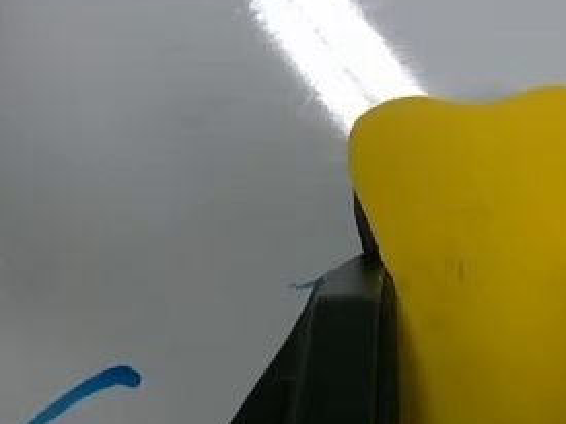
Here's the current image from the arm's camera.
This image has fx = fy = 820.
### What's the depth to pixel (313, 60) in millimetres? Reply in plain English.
Measured from the camera, pixel (313, 60) is 134 millimetres away.

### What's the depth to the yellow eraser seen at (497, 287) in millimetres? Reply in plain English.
Measured from the camera, the yellow eraser seen at (497, 287) is 89 millimetres away.

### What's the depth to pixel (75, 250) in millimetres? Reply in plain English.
Measured from the camera, pixel (75, 250) is 135 millimetres away.

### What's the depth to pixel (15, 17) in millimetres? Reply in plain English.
Measured from the camera, pixel (15, 17) is 148 millimetres away.

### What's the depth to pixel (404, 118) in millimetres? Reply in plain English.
Measured from the camera, pixel (404, 118) is 100 millimetres away.

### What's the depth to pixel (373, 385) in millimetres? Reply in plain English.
Measured from the camera, pixel (373, 385) is 72 millimetres away.

